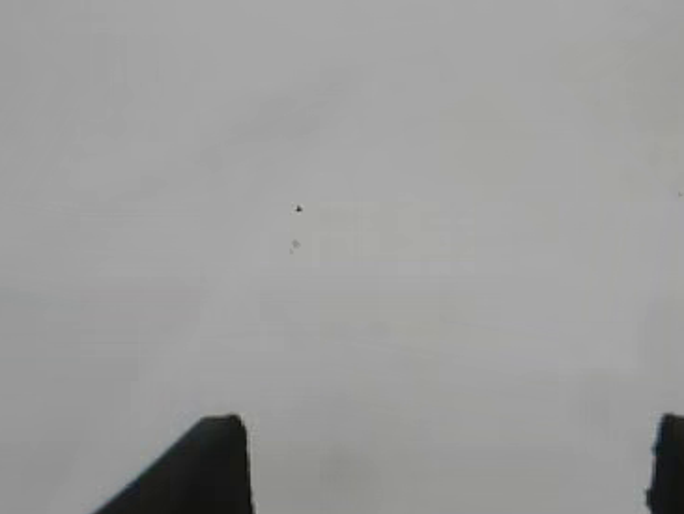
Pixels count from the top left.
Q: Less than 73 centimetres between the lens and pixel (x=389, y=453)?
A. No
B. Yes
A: B.
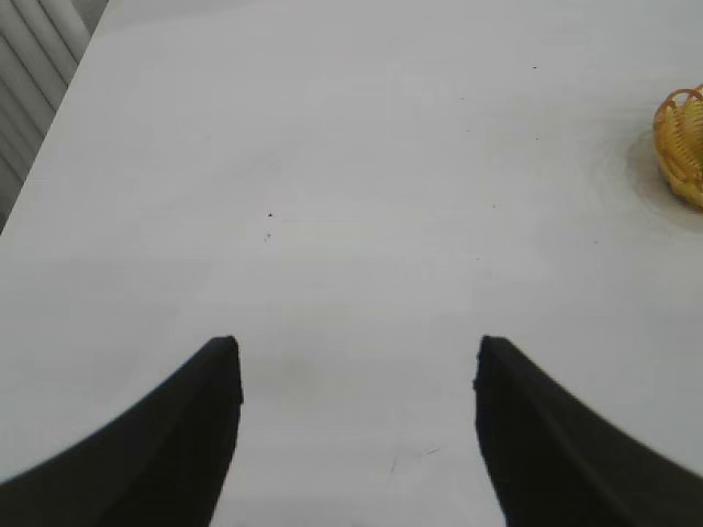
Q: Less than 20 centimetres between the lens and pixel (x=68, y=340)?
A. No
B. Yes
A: A.
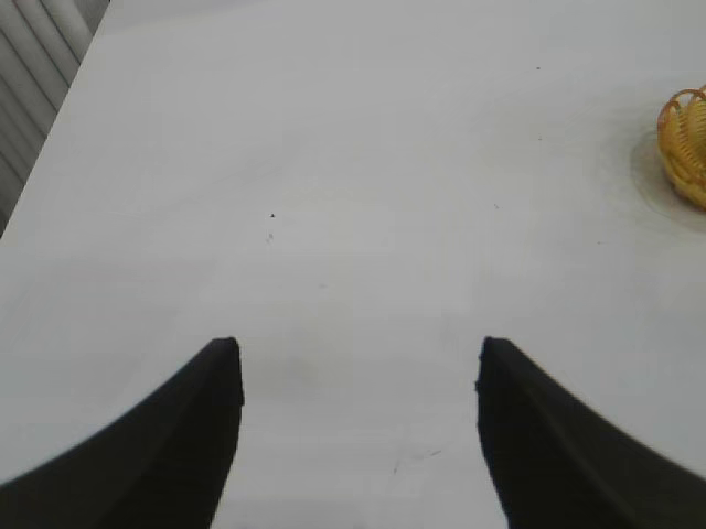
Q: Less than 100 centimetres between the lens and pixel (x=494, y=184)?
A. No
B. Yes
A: B.
